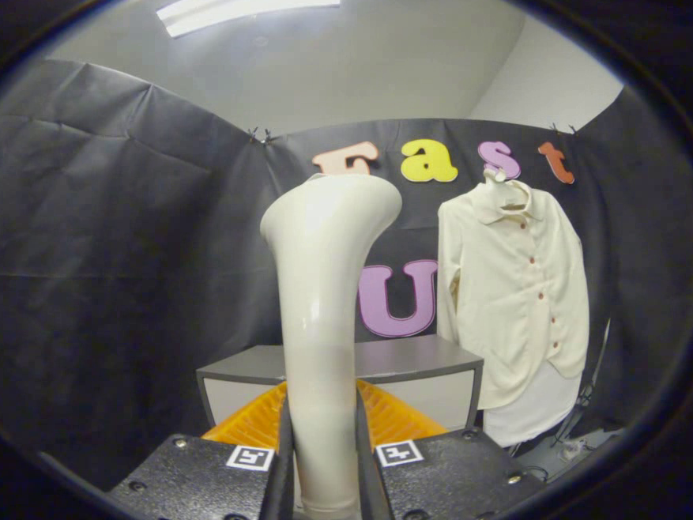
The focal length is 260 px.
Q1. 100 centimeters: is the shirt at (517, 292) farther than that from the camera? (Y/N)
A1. N

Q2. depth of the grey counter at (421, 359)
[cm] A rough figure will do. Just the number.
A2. 43

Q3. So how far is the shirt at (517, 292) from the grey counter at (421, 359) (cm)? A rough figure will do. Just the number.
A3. 30

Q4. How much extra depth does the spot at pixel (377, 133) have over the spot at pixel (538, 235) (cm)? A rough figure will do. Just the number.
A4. 48

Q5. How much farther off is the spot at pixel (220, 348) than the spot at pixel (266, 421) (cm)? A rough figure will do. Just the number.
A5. 52

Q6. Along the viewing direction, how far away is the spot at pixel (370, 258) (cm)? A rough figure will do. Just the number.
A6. 93

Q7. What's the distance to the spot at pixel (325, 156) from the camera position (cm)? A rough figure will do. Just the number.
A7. 100

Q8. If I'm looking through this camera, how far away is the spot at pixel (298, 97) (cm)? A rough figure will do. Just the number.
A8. 161

